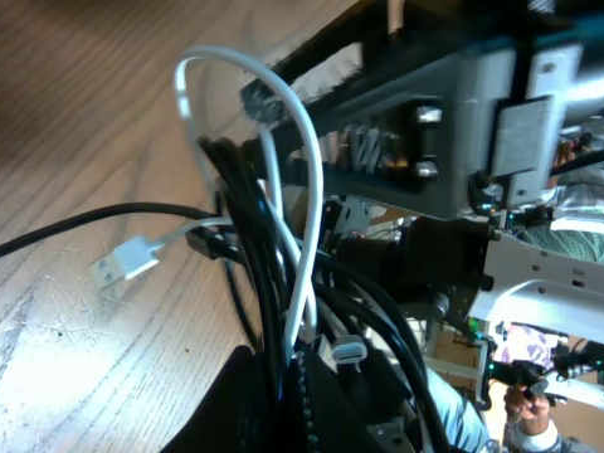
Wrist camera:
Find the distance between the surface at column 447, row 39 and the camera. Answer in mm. 118
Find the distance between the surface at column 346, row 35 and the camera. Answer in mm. 180
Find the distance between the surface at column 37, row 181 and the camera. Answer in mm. 205
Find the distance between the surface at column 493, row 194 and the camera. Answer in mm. 149
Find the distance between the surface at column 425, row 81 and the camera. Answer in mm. 122
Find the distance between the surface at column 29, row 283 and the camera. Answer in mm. 203
